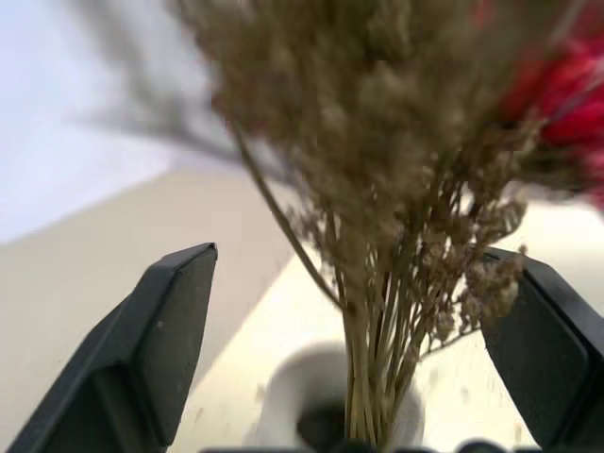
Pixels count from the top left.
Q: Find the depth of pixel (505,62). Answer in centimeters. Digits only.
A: 6.0
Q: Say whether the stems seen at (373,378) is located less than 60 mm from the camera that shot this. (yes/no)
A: no
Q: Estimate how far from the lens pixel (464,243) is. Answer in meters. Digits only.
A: 0.075
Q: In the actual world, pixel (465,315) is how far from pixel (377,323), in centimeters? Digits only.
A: 2.0
